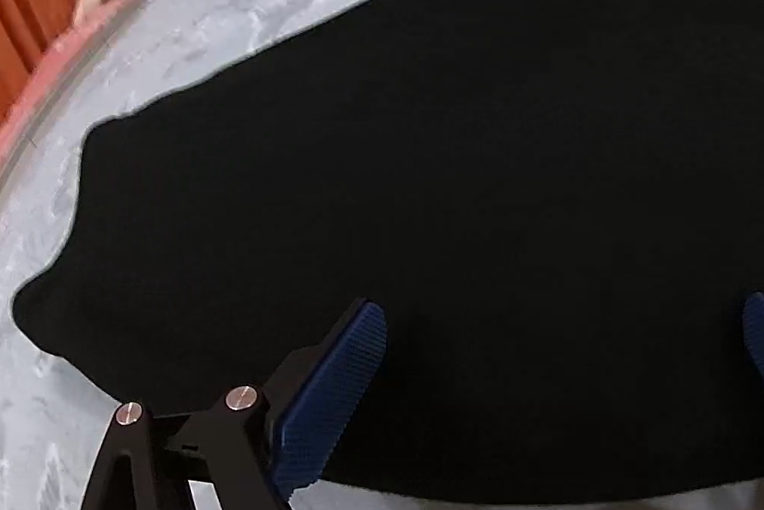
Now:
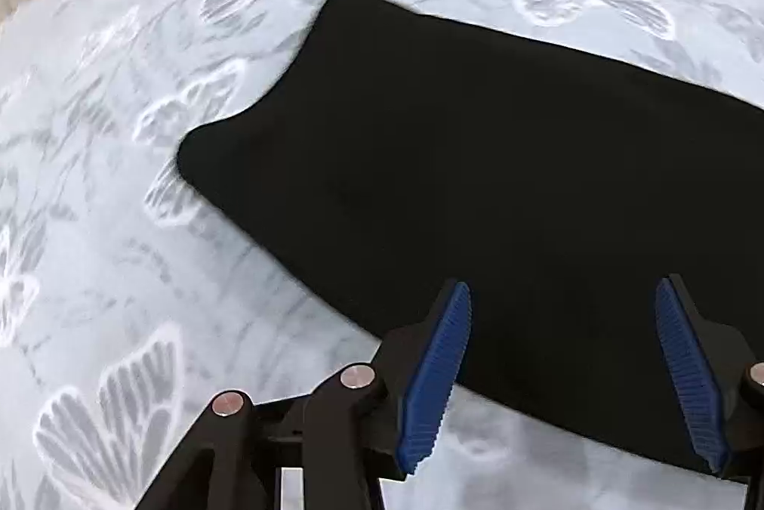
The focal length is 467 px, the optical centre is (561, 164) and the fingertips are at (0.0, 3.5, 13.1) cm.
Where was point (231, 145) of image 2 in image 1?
[66, 298]
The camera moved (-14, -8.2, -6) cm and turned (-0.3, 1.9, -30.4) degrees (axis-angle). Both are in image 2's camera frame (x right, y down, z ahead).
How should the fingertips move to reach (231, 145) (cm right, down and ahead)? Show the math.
Same point in image 1: (66, 298)
Lens distortion: too large to triangulate
Estimated depth ~ 18.8 cm
Right of the camera ~ -16.3 cm
Down from the camera ~ -1.0 cm
From the fingertips = (right, down, depth) - fingertips = (-16.3, -1.0, 18.8) - (0.0, 3.5, 13.1) = (-16.3, -4.5, 5.7) cm
Between the fingers? no
